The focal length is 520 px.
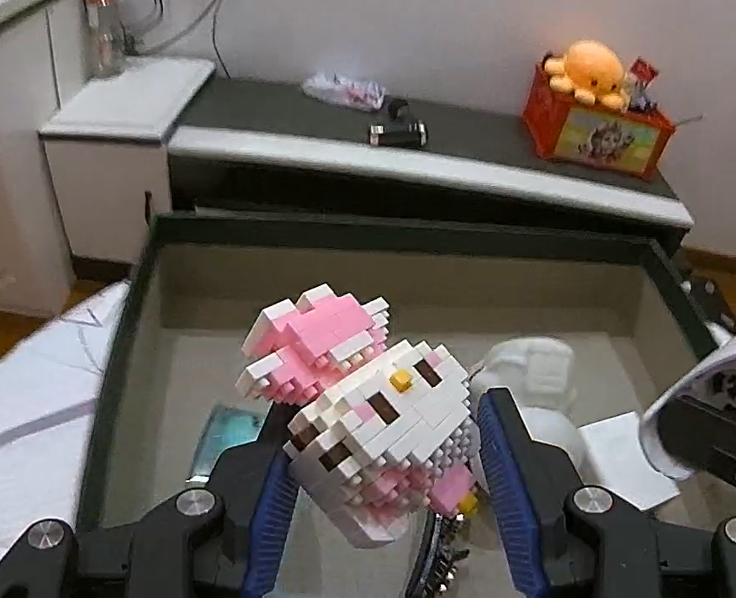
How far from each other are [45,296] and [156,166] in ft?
1.392

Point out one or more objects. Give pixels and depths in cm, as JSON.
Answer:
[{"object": "brick cat", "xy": [376, 431], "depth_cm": 9.1}]

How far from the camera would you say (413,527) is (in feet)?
0.657

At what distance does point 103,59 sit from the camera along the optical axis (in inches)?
40.49

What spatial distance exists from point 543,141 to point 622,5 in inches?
17.43

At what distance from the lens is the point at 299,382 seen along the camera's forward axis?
10.0cm

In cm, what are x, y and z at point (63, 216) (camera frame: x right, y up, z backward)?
(-71.4, 18.2, -105.1)

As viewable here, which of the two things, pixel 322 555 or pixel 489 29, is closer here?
pixel 322 555

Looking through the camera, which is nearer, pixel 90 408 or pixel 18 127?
pixel 90 408

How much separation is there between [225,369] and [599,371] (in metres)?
0.203

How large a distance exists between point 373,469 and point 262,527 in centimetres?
2.3

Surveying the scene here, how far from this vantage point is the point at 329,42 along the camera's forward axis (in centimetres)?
115.1

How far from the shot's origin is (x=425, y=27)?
3.676 ft

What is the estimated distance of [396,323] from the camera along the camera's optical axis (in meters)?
0.277

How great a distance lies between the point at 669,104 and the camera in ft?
3.999

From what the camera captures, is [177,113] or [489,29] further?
[489,29]

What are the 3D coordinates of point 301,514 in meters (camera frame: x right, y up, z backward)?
(-0.028, -0.088, -0.199)

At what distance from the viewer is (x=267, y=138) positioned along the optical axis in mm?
999
